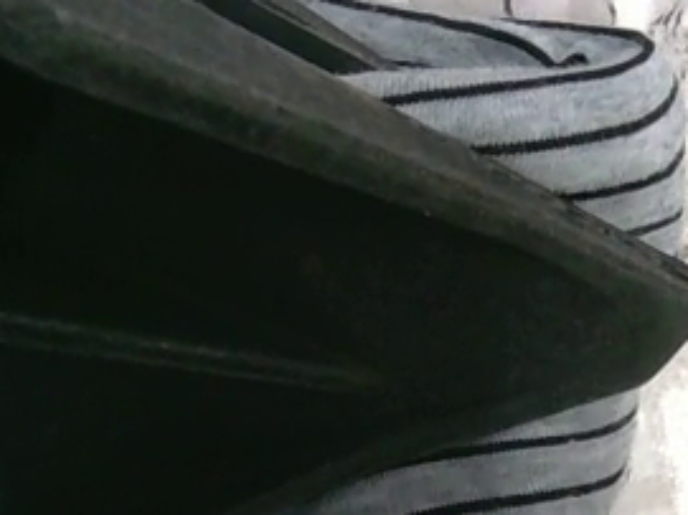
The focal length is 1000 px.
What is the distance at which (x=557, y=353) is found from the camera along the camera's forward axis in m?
0.099

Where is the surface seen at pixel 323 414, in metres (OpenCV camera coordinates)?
(-0.002, 0.015, 0.095)

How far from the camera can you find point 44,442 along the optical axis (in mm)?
87

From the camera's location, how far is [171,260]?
8.1 cm

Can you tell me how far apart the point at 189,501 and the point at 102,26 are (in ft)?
0.156

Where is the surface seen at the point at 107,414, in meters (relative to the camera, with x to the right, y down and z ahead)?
(-0.020, 0.014, 0.088)

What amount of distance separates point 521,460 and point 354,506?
0.019 m

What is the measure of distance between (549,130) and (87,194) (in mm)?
45

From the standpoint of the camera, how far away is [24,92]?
0.070 metres

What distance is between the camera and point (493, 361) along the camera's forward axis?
0.320 ft

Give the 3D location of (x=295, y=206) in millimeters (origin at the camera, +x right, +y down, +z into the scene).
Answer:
(-4, -4, 82)

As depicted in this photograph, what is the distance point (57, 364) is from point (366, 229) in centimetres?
2.8

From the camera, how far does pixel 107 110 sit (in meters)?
0.071

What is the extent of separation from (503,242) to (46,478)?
0.046 metres

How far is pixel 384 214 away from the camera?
85 mm

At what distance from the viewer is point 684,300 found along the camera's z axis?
0.334 ft

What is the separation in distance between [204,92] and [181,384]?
2.9 centimetres

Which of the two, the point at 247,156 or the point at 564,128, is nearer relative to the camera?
the point at 247,156

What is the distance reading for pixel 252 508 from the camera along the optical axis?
3.83 inches

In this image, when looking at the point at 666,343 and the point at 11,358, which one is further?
the point at 666,343
